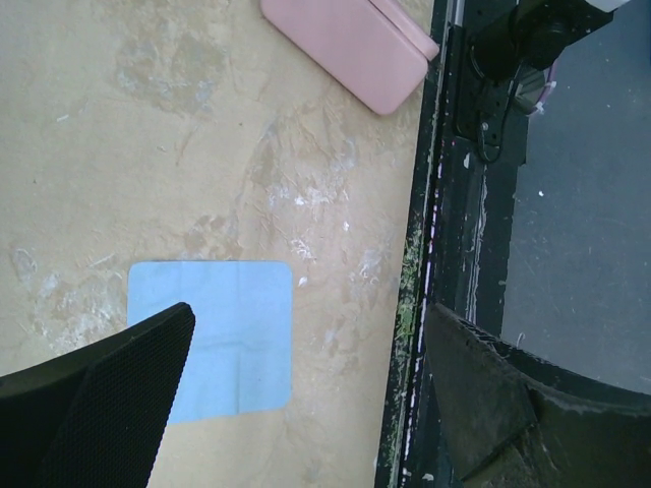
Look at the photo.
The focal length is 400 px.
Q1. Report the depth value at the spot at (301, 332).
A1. The spot at (301, 332) sits about 37.6 cm away.

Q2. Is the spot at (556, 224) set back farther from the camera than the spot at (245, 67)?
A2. yes

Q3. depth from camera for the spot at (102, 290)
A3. Roughly 31.2 cm.

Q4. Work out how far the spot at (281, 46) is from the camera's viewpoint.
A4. I'd say 37.8 cm.

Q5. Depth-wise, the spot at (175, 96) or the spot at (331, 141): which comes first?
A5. Pretty sure it's the spot at (175, 96).

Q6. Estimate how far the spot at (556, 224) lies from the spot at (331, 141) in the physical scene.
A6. Close to 31.9 cm.

